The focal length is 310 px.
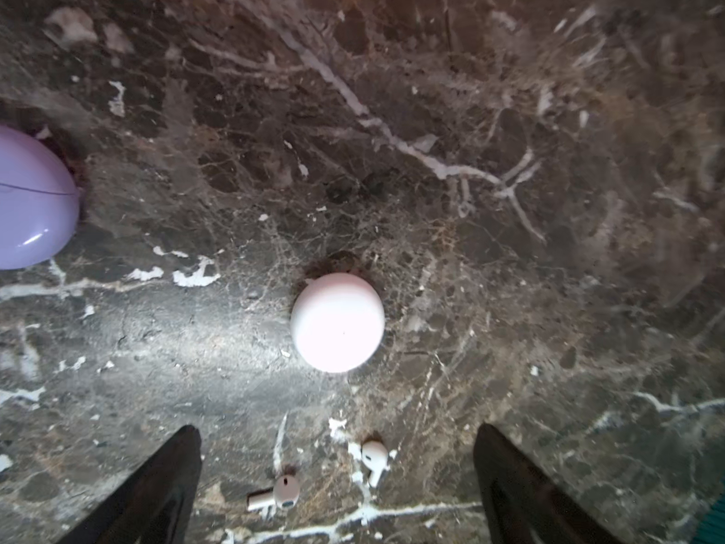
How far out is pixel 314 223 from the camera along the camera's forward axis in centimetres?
15.9

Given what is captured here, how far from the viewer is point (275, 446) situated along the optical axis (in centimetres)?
18.7

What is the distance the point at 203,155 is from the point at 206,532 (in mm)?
205

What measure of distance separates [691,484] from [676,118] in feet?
1.157

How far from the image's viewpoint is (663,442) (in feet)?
1.057

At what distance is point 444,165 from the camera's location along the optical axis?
0.175m

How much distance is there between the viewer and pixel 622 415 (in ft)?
0.952

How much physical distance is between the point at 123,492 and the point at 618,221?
0.944 feet

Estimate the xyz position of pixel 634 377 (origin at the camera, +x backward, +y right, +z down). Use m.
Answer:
(-0.281, 0.220, 0.080)

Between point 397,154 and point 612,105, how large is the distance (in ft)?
0.465

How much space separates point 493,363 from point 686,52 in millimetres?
216

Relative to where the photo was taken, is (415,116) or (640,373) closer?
(415,116)

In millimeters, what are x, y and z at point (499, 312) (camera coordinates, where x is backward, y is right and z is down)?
(-216, 88, 24)

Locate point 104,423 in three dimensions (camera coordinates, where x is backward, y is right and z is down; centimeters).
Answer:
(-15.0, -13.1, 7.2)

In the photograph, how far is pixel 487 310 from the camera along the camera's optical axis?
0.695 ft

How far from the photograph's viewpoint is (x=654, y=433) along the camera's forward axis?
1.028ft

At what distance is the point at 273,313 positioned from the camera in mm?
164

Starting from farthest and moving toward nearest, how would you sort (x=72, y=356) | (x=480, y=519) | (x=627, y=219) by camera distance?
(x=480, y=519), (x=627, y=219), (x=72, y=356)

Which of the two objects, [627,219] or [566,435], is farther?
[566,435]

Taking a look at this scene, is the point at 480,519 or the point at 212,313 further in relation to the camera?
the point at 480,519

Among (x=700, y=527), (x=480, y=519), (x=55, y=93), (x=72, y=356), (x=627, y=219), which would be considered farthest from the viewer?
(x=700, y=527)

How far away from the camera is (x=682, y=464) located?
13.55 inches

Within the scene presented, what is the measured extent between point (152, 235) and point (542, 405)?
0.924 feet
